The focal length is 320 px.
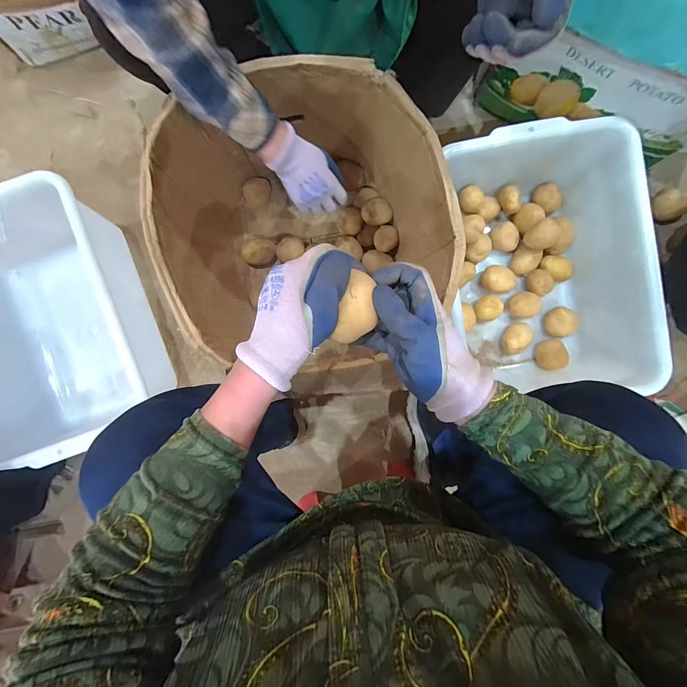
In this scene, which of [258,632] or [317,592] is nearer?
[258,632]

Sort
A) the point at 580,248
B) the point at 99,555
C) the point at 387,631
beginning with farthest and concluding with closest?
the point at 580,248, the point at 99,555, the point at 387,631

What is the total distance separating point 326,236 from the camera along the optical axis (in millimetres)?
752

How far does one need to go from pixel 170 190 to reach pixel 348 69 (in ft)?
1.038

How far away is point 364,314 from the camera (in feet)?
0.940

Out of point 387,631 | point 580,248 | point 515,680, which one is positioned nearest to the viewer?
point 515,680

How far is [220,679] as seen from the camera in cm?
18.6

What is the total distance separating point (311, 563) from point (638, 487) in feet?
0.861

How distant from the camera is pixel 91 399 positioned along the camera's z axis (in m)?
0.800

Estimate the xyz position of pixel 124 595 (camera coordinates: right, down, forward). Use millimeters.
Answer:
(-150, 172, 215)

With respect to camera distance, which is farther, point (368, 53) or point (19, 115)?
point (19, 115)

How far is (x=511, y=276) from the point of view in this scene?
72.9 cm

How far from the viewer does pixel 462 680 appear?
177 millimetres

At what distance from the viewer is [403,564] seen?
244 mm

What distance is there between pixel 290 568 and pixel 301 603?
36 mm

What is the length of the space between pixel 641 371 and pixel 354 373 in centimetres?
56.7

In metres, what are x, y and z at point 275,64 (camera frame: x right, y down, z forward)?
(-0.093, -0.383, 0.434)

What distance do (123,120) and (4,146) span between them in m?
0.306

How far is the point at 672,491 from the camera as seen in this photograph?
0.237 m

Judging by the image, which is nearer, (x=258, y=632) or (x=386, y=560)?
(x=258, y=632)

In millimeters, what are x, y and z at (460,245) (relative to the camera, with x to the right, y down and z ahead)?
(169, -141, 457)

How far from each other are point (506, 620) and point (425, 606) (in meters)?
0.050

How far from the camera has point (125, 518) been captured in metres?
0.232
